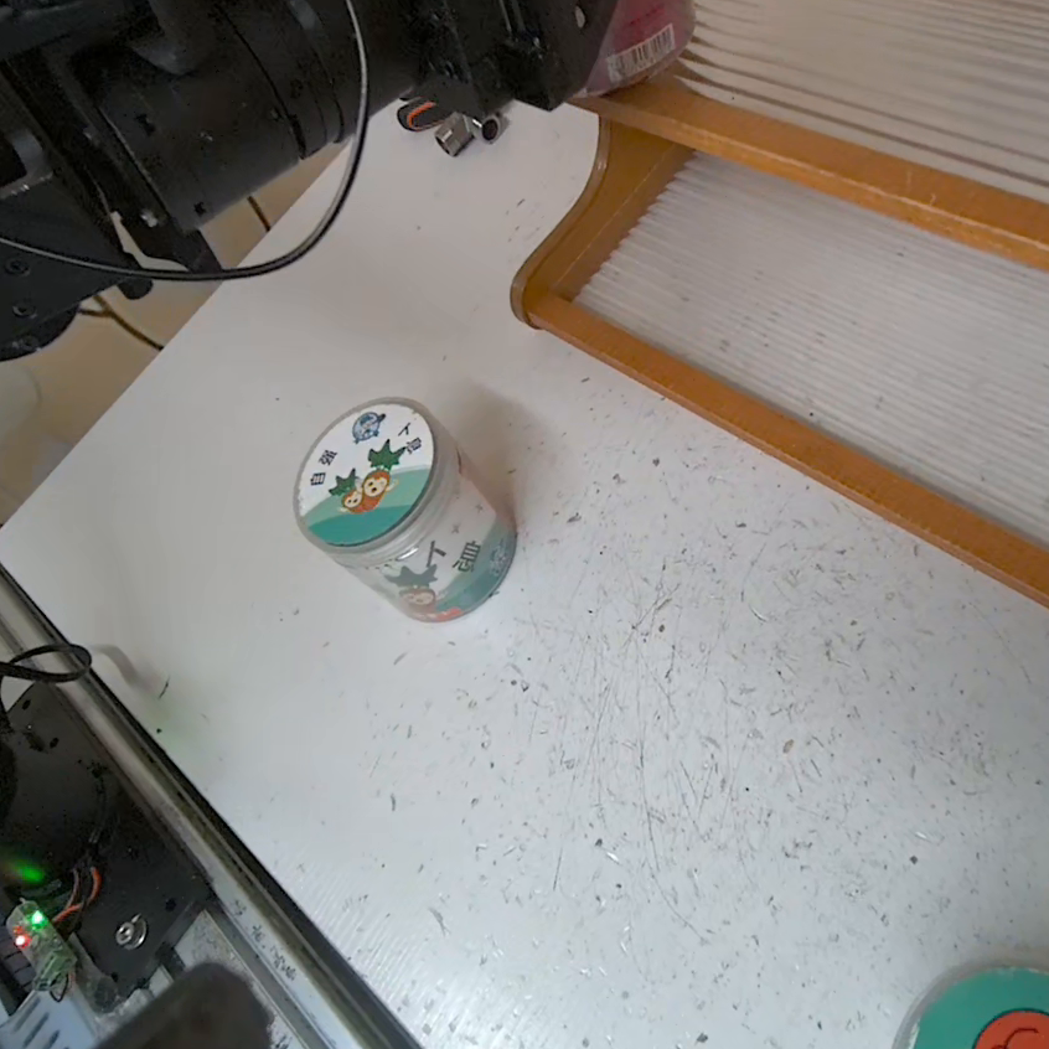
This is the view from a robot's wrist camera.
Operator: how wide would u say the tomato jar at <399, 515> is
Give it in centimeters. Just the number.
Robot: 7.4
Operator: Checking: how far is the tomato jar at <399, 515> from my camera right now, in centimeters? Just the number.
Robot: 39.4
Operator: Check the length of the tomato jar at <399, 515>. Give it in centimeters. Just the number.
Robot: 11.6
